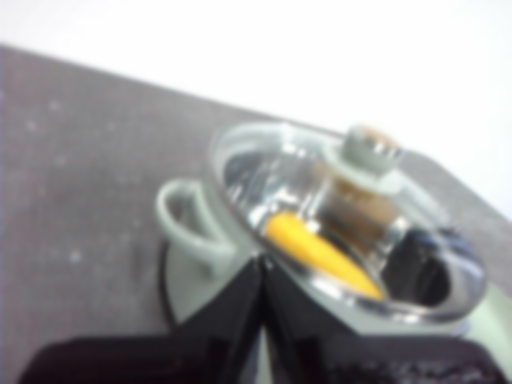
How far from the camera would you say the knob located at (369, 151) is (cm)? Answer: Estimated at 27 cm.
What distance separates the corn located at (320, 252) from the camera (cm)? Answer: I'd estimate 33 cm.
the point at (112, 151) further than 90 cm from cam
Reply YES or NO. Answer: NO
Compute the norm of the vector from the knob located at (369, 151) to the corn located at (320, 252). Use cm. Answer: Straight line: 11 cm.
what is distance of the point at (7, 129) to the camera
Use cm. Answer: It's about 45 cm away.
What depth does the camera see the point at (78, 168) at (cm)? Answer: 44 cm, roughly.
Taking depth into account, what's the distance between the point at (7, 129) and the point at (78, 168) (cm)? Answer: Around 11 cm, point to point.
